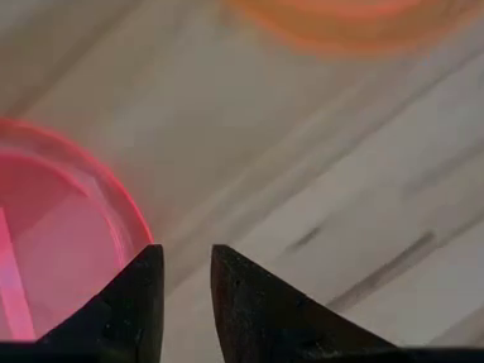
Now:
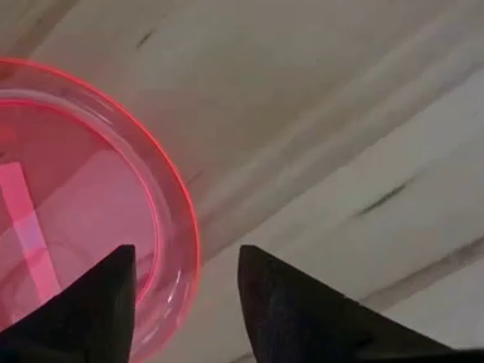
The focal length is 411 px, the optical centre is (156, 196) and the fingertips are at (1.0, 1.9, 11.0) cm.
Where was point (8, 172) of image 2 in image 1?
out of view
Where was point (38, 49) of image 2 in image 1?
[27, 113]
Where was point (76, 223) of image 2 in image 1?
[49, 260]
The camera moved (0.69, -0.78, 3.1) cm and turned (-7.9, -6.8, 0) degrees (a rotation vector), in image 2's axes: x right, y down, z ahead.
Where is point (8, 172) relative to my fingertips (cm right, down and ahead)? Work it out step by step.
Same point in image 1: out of view, so can't triangulate
Depth by eye ≈ 17.1 cm
Right of the camera = (x - centre x) × depth / focal length = (8 - 156) × 17.1 / 411 = -6.2 cm
Down from the camera = (y - centre y) × depth / focal length = (172 - 196) × 17.1 / 411 = -1.0 cm
From the fingertips = (right, down, depth) - fingertips = (-6.2, -1.0, 17.1) - (1.0, 1.9, 11.0) = (-7.2, -2.9, 6.1) cm
Between the fingers? no
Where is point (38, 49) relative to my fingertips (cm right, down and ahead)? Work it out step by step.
Same point in image 1: (27, 113)
Lens distortion: small
Corrected for the turn = (27, 113) rotated by (7.9, 6.8, 0) degrees = (75, 55)
Disparity in x = 75 - 38 = 37 px
Pixels from centre = 75 - 156 = -81 px
Depth = (focal length × move right - pixels from centre × move ahead) / disparity = (411 × 0.69 - (-81) × 3.1) / 37 = (283.59 - (-251.1)) / 37 = 534.69 / 37 = 14.5 cm
Right of the camera = (x - centre x) × depth / focal length = (38 - 156) × 14.5 / 411 = -4.2 cm
Down from the camera = (y - centre y) × depth / focal length = (49 - 196) × 14.5 / 411 = -5.2 cm
From the fingertips = (right, down, depth) - fingertips = (-4.2, -5.2, 14.5) - (1.0, 1.9, 11.0) = (-5.2, -7.1, 3.5) cm
Between the fingers? no
